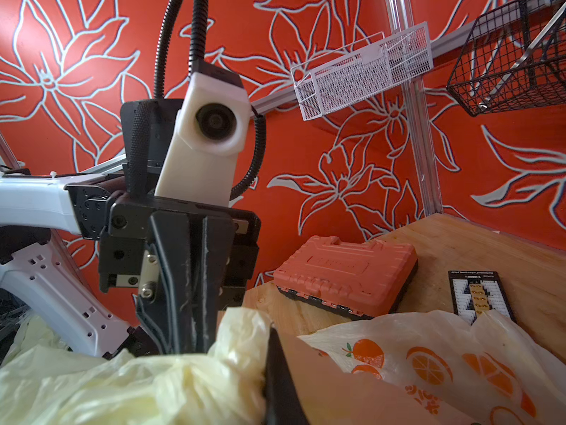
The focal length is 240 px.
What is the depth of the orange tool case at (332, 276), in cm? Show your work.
Actual span ≈ 28.2 cm
Edges: (274, 272), (408, 282)
Apparent span = sqrt((408 - 274)^2 + (282 - 272)^2) = 134 px
Distance = focal length * actual span / apparent span = 240 * 28.2 / 134 = 50.5 cm
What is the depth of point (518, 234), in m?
0.51
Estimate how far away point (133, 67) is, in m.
0.58
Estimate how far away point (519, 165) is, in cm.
46.5
